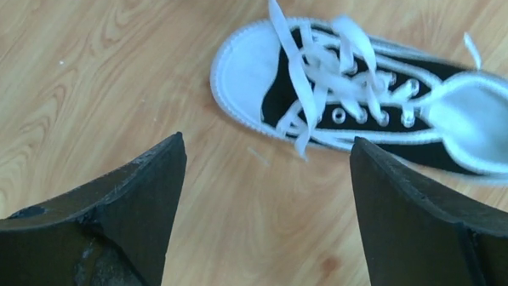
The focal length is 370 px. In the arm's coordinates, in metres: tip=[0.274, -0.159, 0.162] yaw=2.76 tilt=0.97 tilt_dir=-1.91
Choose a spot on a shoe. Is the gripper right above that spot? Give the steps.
Shoe: at (318, 83)
Where the gripper would land: (278, 137)
Error right in the picture ≈ 0.027 m
Error up in the picture ≈ 0.037 m
Picture right, in the arm's axes = (cos(yaw), sin(yaw)) = (cos(2.76), sin(2.76)) = (-0.928, 0.372)
Picture up, in the arm's axes = (-sin(yaw), cos(yaw)) = (-0.372, -0.928)
Move = error right × picture right + error up × picture up = 0.027 × (-0.928, 0.372) + 0.037 × (-0.372, -0.928) = (-0.039, -0.024) m
Goal = tip + move = (0.274, -0.159) + (-0.039, -0.024) = (0.235, -0.183) m
Distance to move = √((-0.039)² + (-0.024)²) = 0.046 m
Lined up (within 0.02 m)? 0.046 ≥ 0.02, so no
